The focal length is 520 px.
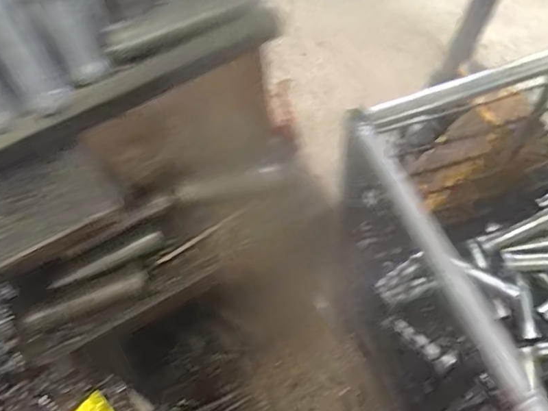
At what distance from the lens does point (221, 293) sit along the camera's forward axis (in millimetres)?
1211

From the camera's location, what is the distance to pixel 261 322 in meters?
1.243

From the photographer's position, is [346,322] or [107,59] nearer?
[107,59]

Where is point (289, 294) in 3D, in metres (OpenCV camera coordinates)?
(0.037, 0.210, 1.243)

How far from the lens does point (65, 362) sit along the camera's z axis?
1259 mm

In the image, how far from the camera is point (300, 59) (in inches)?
70.08

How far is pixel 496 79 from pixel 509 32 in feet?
3.510

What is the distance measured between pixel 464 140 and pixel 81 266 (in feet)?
2.293

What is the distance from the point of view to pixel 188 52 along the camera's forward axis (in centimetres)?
63.2

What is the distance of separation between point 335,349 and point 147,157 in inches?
27.88

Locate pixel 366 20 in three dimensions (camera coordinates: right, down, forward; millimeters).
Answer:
(338, -679, 1880)

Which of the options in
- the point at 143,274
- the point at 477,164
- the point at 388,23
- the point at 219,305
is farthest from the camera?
the point at 388,23

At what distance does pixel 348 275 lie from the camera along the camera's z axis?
4.042 ft

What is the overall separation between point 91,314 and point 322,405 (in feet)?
2.194

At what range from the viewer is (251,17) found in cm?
64.3

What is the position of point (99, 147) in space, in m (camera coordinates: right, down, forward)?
(-0.247, -0.082, 0.725)

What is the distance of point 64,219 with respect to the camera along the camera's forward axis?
61.6 cm

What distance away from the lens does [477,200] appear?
1159 mm

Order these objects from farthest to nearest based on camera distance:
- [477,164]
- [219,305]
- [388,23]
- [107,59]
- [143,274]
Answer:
[388,23], [219,305], [477,164], [143,274], [107,59]

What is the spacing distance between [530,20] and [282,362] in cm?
147.1

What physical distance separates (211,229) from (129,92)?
11.47 inches
